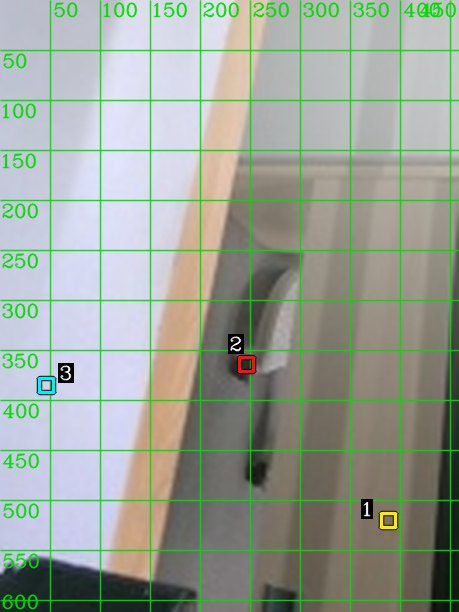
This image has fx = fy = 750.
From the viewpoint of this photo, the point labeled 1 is 54 in away.
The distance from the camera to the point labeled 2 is 81 in.
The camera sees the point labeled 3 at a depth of 14 in.
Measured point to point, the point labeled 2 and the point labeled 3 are 67 in apart.
